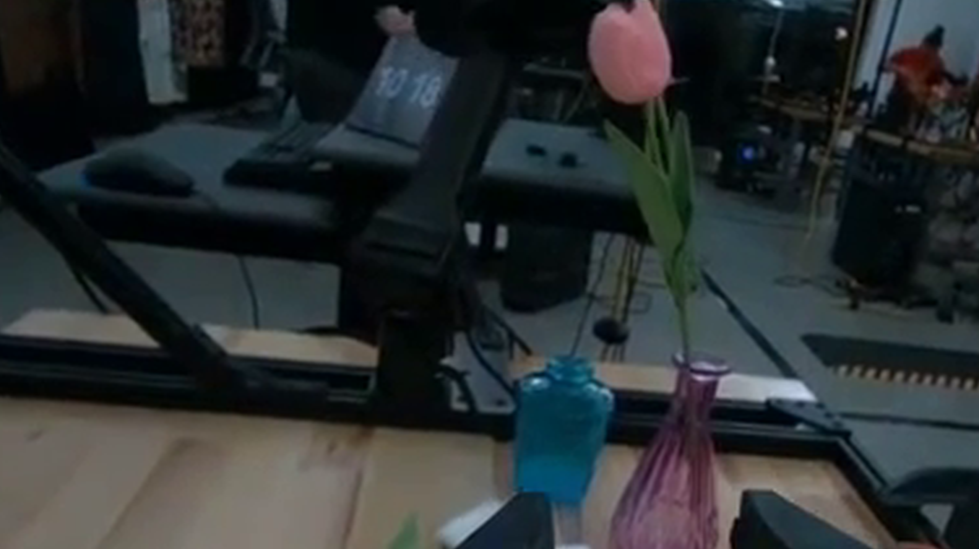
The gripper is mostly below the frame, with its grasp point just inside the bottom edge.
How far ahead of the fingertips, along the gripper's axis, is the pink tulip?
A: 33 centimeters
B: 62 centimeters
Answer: A: 33 centimeters
